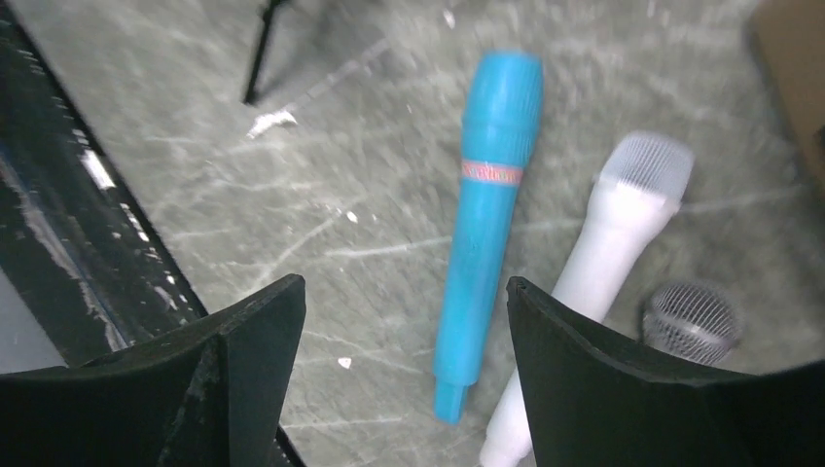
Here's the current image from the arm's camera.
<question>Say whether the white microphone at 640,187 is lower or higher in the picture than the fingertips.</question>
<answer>Higher</answer>
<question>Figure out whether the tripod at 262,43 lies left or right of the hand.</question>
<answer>Left</answer>
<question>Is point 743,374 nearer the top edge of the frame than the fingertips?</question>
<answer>No</answer>
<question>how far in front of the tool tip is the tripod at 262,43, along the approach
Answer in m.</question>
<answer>0.192 meters</answer>
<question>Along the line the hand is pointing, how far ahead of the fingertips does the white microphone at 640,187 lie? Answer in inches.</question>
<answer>3.2 inches</answer>
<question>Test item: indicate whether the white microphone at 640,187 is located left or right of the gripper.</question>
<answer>Right</answer>
